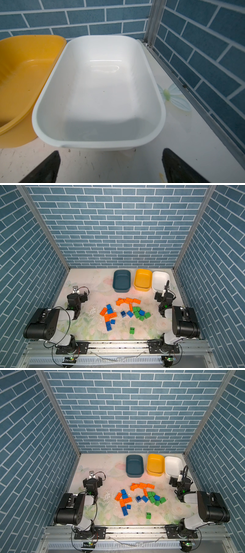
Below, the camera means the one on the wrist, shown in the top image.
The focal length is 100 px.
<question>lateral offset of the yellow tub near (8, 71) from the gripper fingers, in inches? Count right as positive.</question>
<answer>-9.7</answer>
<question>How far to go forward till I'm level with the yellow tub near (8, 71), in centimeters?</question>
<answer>19.2</answer>
